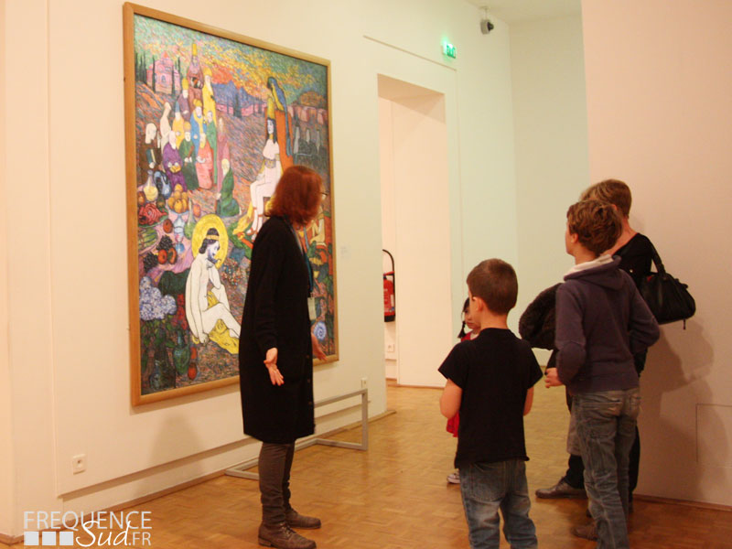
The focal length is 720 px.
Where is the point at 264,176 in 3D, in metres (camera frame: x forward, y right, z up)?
(4.85, -0.68, 0.66)

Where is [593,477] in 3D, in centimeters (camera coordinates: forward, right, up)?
(268, 85, -75)

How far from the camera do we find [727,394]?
3.50 meters

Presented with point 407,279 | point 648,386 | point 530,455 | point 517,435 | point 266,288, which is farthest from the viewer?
point 407,279

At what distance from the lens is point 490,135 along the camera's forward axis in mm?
8398

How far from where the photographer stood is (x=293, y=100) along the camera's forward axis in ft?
16.8

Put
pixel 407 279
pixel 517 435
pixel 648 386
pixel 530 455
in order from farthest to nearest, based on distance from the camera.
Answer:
pixel 407 279
pixel 530 455
pixel 648 386
pixel 517 435

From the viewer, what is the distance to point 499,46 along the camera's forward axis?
28.6 feet

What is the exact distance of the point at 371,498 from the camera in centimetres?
387

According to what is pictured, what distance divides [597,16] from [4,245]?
10.6ft

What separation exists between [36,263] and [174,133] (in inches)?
44.7

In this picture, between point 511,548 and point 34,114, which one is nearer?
point 511,548

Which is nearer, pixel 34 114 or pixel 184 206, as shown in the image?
pixel 34 114

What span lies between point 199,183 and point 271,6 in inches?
59.8

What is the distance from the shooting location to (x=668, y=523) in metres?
3.32

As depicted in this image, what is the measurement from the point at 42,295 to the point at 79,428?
27.7 inches

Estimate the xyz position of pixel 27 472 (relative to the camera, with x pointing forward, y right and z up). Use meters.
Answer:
(3.43, -1.61, -0.94)

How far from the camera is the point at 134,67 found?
395cm

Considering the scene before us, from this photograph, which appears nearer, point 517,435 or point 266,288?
point 517,435

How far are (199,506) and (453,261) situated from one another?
4.26 metres

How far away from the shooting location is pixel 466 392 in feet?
7.53

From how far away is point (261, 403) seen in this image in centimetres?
310

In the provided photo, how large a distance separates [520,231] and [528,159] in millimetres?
889
